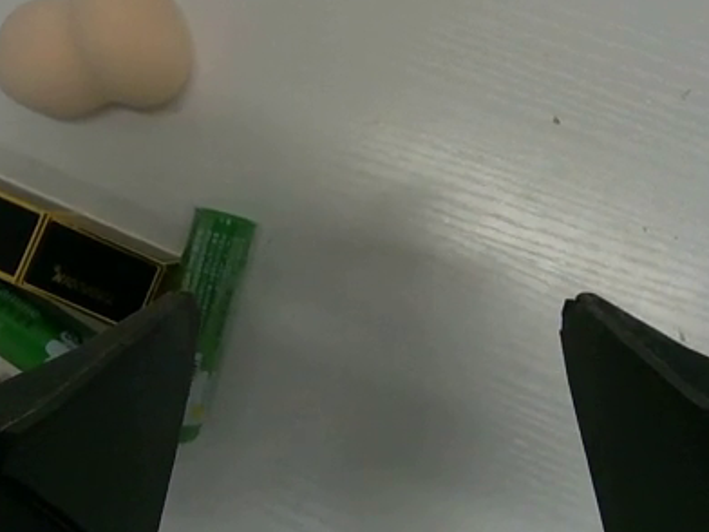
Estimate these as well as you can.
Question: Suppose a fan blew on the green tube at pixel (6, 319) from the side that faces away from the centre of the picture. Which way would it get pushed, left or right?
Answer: right

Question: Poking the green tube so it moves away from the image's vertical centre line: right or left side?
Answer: right

